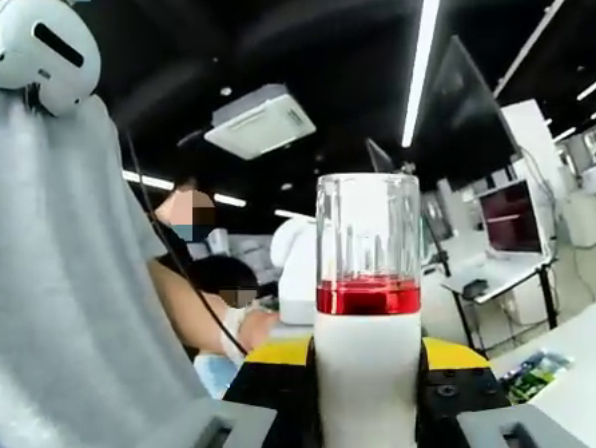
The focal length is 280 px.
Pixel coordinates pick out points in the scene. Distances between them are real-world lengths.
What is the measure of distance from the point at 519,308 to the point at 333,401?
2171 mm

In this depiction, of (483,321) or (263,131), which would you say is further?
(263,131)

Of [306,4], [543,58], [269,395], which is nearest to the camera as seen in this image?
[269,395]

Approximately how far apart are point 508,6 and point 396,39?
126.5 centimetres

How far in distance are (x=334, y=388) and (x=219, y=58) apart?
2565mm

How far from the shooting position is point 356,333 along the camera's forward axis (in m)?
0.084

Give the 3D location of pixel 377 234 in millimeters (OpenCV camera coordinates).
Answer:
(24, 3, 85)

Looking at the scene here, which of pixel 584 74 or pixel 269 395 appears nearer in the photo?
pixel 269 395

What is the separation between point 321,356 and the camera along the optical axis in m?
0.089

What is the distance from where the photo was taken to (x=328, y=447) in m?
0.090

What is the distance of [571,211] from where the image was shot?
233.2 cm

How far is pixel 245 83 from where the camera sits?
2.463 metres

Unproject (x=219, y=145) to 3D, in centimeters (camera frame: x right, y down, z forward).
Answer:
(-85.6, -80.8, 284.8)

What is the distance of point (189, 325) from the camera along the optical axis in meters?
0.340

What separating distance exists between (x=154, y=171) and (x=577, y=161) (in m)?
7.200

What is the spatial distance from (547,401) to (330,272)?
18.71 inches

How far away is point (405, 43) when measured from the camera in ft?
7.149

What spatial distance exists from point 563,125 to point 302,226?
252.62 inches

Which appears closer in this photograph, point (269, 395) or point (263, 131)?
point (269, 395)

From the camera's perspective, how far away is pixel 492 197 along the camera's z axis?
0.783 meters

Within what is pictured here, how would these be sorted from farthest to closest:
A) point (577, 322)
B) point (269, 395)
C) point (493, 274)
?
1. point (493, 274)
2. point (577, 322)
3. point (269, 395)

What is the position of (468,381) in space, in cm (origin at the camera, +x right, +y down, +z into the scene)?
(4.7, 4.9, 6.4)

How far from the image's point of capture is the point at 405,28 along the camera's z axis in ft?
6.530
